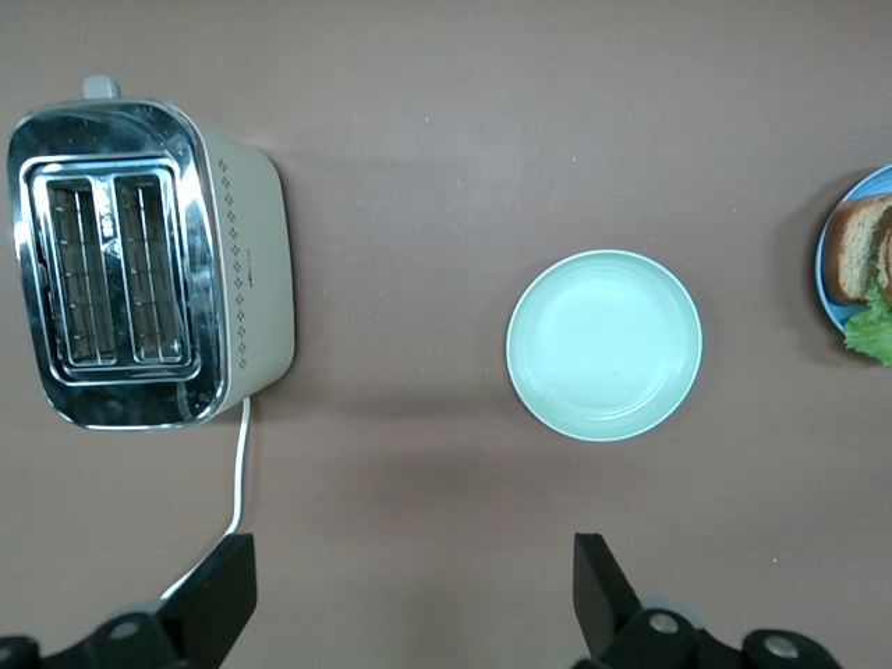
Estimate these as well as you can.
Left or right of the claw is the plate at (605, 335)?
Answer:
right
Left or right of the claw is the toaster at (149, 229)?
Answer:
left
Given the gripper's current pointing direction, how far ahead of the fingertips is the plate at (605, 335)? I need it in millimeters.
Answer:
410
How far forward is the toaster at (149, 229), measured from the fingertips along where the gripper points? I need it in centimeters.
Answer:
28
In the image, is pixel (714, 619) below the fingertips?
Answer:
yes
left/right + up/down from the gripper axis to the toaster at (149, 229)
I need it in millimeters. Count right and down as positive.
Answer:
(-235, -128)
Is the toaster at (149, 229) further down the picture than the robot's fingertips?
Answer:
no
